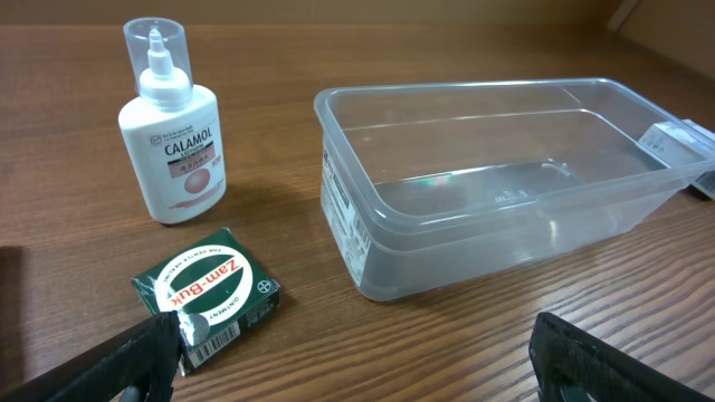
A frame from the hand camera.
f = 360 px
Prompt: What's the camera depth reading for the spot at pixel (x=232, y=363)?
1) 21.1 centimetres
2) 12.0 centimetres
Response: 1

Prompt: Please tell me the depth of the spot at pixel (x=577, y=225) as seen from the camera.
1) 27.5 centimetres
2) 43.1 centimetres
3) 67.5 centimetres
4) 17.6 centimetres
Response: 1

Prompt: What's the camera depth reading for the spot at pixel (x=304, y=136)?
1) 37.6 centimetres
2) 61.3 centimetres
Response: 1

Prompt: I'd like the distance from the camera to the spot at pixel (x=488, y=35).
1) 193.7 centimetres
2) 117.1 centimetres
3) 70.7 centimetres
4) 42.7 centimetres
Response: 3

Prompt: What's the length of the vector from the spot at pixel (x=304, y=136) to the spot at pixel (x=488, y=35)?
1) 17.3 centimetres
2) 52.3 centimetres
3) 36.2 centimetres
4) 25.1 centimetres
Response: 2

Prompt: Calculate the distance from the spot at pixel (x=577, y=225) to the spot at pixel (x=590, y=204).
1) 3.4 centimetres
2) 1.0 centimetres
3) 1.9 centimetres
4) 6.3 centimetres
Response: 1

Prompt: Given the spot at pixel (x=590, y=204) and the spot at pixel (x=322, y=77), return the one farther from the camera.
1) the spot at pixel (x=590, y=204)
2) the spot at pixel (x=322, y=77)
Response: 2

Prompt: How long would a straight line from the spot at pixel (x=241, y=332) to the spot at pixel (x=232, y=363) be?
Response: 1.8 centimetres

